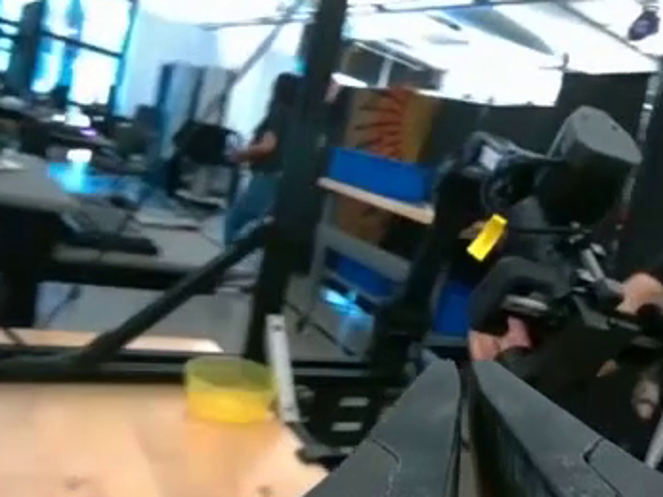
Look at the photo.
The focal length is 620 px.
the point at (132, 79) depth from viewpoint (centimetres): 463.2
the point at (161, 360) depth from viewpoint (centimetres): 87.1
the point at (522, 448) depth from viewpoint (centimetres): 6.8
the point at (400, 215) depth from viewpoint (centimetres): 348.9
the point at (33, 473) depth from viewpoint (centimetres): 58.2
